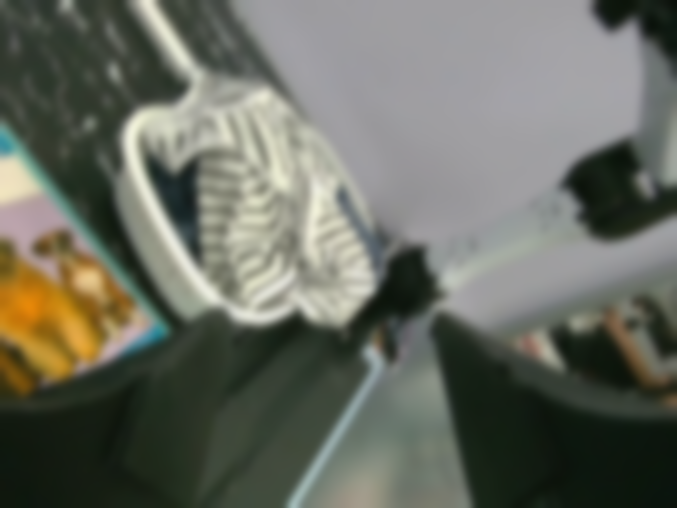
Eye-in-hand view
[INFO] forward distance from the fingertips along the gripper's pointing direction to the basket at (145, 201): 0.175 meters
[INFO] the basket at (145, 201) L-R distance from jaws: Left by 0.162 meters
